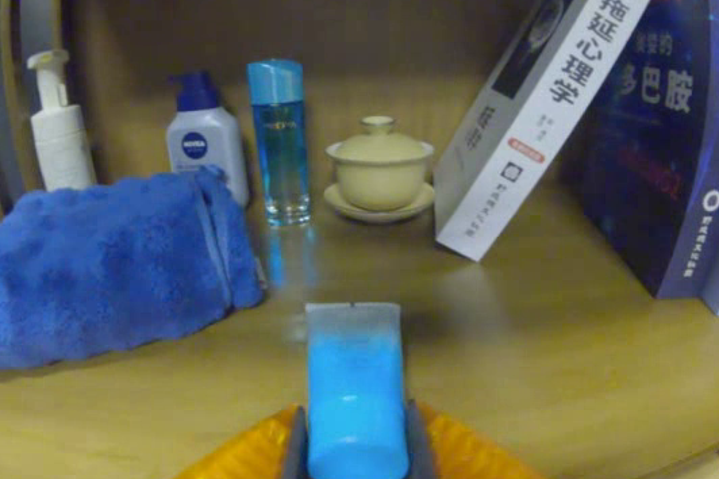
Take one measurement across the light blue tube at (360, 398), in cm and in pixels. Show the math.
Physical span ≈ 3.2 cm
Endpoints: (306, 399), (404, 398)
Apparent span = √((404 - 306)² + (399 - 398)²) = 98 px
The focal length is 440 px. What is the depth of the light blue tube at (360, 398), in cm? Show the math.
Depth = focal length × physical span / apparent span = 440 × 3.2 / 98 = 14.4 cm
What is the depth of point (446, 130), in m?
0.410
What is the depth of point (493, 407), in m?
0.164
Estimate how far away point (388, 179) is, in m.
0.313
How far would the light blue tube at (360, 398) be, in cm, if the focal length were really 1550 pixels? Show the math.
Depth = focal length × physical span / apparent span = 1550 × 3.2 / 98 = 50.6 cm
